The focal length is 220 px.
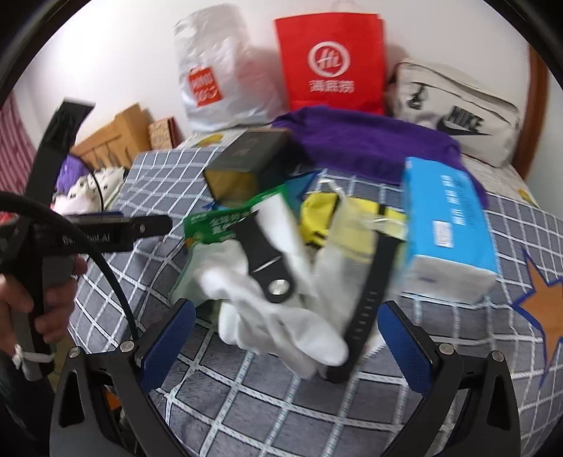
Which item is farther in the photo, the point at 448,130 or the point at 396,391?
the point at 448,130

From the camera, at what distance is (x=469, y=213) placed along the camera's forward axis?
14.7 centimetres

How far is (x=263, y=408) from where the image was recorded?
0.127m

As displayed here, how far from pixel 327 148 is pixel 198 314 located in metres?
0.264

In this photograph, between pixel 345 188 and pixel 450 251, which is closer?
pixel 450 251

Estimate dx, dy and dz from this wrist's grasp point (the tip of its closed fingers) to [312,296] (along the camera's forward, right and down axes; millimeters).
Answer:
(5, 16, 0)

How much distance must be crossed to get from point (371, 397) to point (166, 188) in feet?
1.354

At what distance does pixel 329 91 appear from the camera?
39.3 centimetres

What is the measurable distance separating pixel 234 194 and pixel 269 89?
34.9 centimetres

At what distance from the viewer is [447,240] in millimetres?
135

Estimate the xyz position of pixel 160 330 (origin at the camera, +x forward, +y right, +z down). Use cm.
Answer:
(7.3, -5.2, 3.8)

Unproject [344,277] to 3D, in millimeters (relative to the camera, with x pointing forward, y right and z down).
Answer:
(166, 46, 30)

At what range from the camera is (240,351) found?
160mm

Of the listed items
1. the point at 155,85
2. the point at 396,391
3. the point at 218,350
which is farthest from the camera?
the point at 155,85

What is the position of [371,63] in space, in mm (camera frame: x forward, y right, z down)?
(304, 173, -354)

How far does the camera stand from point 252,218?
0.184 metres

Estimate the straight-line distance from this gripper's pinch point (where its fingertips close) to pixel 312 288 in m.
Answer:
0.018

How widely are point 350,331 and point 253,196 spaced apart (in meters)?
0.180

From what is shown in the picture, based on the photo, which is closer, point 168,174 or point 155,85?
point 168,174

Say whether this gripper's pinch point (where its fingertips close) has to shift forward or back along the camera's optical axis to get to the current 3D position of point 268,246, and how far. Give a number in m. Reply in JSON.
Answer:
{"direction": "forward", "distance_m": 0.028}

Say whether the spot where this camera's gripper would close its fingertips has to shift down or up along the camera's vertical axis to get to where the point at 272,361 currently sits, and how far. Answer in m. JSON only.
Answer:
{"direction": "down", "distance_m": 0.061}

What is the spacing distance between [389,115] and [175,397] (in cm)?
60.8

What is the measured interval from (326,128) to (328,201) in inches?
10.31

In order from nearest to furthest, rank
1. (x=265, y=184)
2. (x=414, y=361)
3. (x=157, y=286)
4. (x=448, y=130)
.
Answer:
(x=414, y=361) → (x=157, y=286) → (x=265, y=184) → (x=448, y=130)

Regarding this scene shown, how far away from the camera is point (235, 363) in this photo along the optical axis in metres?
0.153

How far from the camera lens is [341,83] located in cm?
36.7

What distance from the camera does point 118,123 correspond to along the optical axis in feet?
2.169
